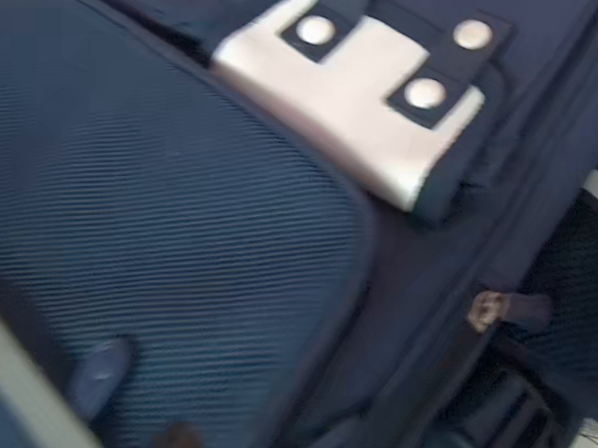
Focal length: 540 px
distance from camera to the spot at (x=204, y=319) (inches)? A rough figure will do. Depth: 7 inches.
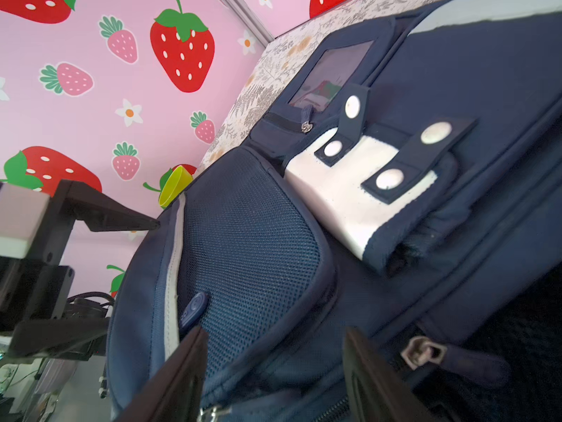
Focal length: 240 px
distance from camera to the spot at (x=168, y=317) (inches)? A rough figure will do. Depth: 6 inches.
